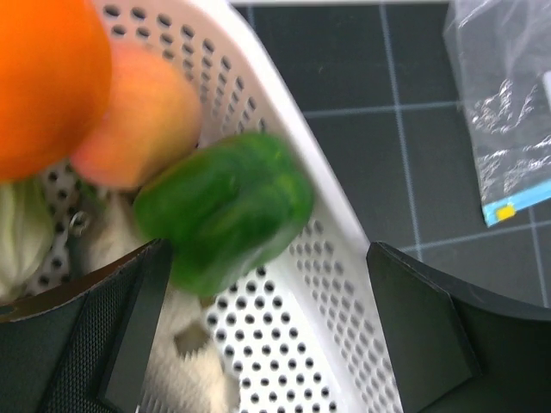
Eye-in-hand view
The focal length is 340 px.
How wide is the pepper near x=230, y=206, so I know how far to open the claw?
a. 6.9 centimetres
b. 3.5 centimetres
a. 6.9 centimetres
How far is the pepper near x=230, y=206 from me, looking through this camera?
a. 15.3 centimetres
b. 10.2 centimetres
a. 15.3 centimetres
